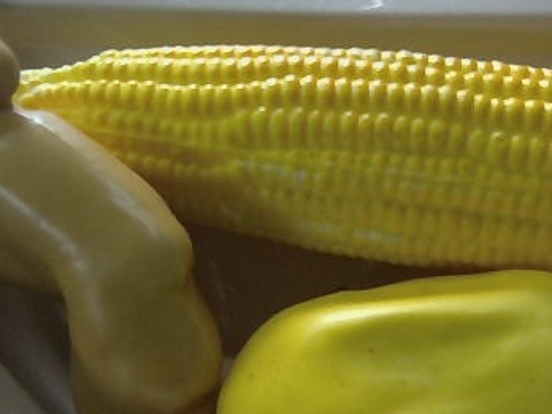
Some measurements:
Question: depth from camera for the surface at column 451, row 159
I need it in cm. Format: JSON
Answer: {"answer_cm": 14.9}

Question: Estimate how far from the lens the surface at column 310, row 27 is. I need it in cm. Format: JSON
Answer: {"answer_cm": 21.4}

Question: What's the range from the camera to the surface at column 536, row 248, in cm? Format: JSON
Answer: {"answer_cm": 15.2}

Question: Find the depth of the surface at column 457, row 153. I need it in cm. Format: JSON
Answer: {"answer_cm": 14.8}

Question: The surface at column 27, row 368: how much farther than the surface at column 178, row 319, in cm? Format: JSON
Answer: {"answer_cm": 2.5}

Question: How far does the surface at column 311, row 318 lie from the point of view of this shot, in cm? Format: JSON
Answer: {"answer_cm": 14.3}

